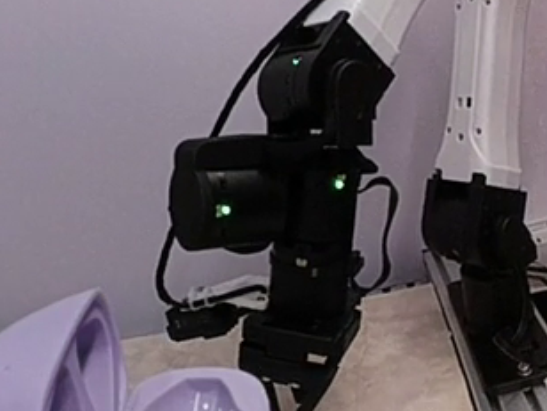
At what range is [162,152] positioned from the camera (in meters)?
0.757

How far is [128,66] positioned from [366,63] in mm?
416

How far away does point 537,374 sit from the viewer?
1.533ft

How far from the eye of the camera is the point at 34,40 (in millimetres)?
724

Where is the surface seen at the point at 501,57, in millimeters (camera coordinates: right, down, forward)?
(187, -117, 479)

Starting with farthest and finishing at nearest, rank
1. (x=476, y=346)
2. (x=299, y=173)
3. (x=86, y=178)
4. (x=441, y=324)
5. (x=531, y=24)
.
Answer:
(x=86, y=178) > (x=531, y=24) > (x=441, y=324) > (x=476, y=346) > (x=299, y=173)

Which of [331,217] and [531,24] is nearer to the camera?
[331,217]

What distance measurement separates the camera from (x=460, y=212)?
49.7cm

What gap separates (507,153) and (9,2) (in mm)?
602

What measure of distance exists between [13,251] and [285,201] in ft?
1.801

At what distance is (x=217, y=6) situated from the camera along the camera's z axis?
0.700 m

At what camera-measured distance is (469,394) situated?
49.5cm

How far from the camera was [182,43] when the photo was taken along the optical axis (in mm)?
715

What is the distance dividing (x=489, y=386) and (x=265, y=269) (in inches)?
14.28

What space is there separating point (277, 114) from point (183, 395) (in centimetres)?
32.4

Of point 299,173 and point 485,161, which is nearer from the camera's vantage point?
point 299,173

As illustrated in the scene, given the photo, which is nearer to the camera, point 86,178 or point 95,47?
point 95,47

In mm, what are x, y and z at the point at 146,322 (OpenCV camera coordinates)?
(-171, 160, 832)

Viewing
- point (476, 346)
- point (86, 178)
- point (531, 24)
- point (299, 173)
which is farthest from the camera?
point (86, 178)

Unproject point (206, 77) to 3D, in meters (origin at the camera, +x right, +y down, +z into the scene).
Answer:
(-0.077, -0.151, 0.726)

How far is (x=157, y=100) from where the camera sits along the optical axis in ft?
2.423

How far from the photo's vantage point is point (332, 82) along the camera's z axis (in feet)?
1.247

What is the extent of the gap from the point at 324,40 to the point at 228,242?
0.464ft
